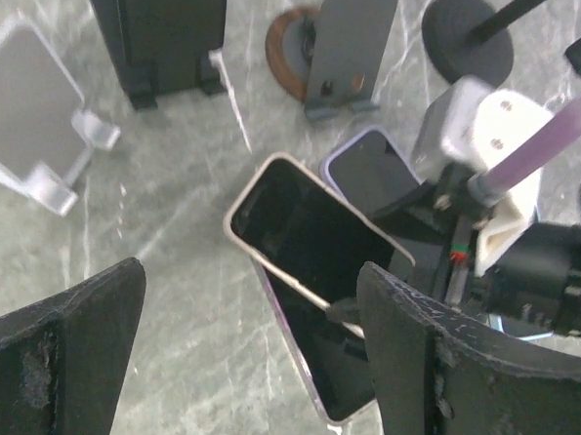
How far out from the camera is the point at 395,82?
1.331 ft

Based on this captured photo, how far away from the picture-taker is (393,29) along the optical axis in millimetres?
417

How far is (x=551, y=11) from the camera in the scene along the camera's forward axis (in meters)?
0.531

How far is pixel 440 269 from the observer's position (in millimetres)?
209

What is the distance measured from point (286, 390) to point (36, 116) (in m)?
0.243

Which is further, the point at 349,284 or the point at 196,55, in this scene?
the point at 349,284

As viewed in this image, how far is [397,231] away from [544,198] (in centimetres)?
24.4

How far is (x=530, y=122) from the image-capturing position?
6.89 inches

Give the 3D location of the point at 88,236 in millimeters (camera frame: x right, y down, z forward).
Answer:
(-134, 13, 271)

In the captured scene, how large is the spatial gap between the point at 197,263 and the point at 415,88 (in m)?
0.271

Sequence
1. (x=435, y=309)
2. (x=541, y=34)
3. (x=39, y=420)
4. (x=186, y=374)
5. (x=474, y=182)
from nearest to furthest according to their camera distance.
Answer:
(x=39, y=420) → (x=435, y=309) → (x=474, y=182) → (x=186, y=374) → (x=541, y=34)

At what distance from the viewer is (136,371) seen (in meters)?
0.270

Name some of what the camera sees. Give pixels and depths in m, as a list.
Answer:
- brown disc (277, 55): 0.348 m
- silver stand (15, 99): 0.200 m

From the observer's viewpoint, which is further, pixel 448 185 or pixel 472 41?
pixel 472 41

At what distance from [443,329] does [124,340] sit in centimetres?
9.0

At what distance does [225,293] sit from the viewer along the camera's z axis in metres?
0.303

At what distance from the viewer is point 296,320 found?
0.311 meters

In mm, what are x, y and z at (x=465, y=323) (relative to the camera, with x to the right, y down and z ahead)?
(37, 23, 92)
